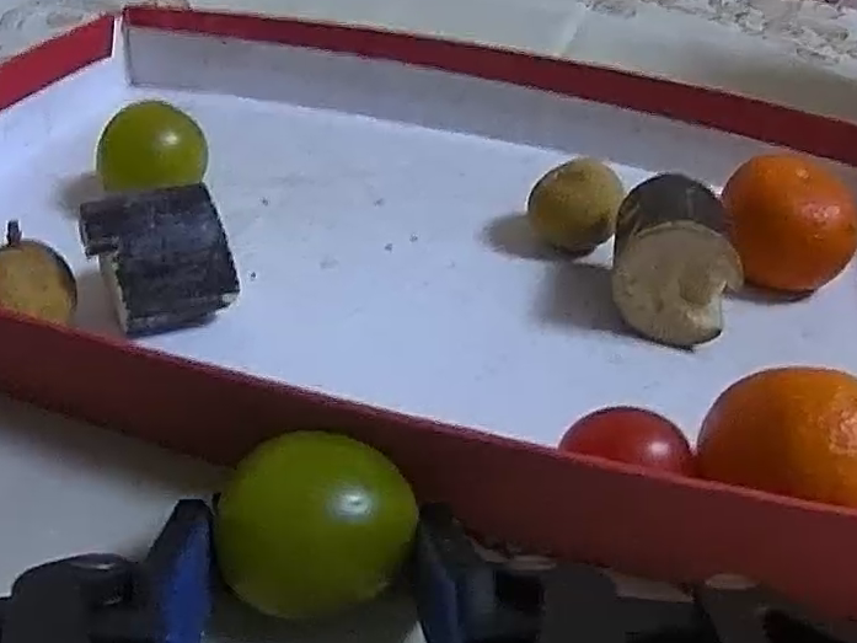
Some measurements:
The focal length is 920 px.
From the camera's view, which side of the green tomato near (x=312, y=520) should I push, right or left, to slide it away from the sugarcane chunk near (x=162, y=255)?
Left.
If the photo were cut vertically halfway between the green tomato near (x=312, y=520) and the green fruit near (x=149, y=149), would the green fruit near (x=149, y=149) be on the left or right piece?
Left.
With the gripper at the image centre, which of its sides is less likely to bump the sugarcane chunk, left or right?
Right.
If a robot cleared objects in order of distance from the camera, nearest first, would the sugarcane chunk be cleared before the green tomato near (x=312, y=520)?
No.
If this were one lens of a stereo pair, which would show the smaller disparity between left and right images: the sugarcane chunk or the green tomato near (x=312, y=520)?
The sugarcane chunk.
